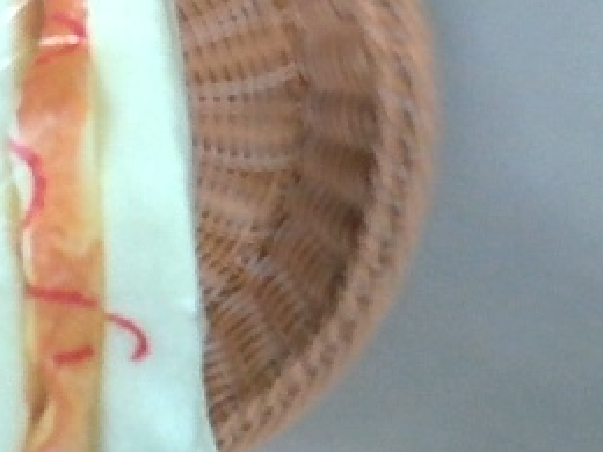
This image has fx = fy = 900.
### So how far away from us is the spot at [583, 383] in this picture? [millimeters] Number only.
383

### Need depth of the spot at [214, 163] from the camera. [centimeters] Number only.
32.6

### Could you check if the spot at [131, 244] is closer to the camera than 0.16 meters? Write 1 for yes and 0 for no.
1

